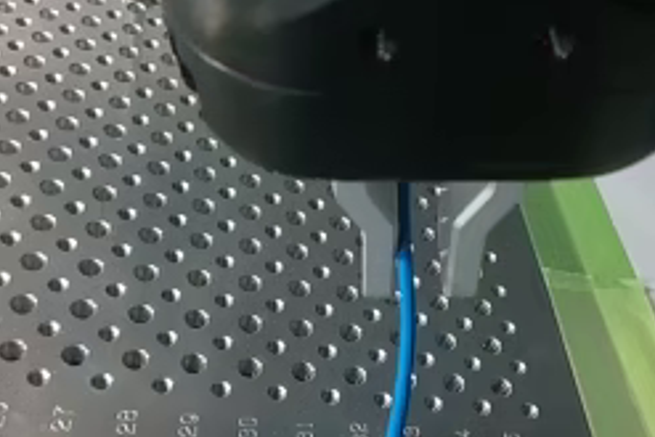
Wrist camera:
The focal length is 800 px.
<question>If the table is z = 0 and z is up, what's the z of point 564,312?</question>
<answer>0 millimetres</answer>
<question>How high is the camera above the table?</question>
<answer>245 millimetres</answer>
